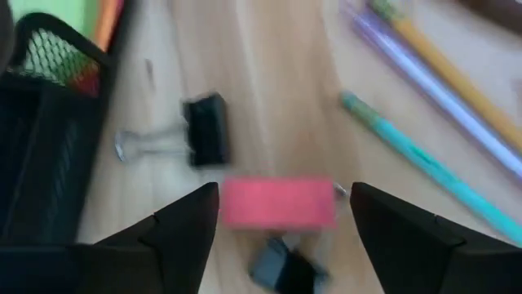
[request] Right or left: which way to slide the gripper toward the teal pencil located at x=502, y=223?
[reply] Right
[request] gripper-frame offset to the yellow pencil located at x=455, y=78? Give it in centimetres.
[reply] 8.6 centimetres right, 4.4 centimetres up, 3.9 centimetres forward
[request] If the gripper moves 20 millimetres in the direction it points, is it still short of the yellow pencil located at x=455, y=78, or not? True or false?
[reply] True
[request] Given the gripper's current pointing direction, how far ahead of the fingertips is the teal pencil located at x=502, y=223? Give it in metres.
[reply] 0.006 metres
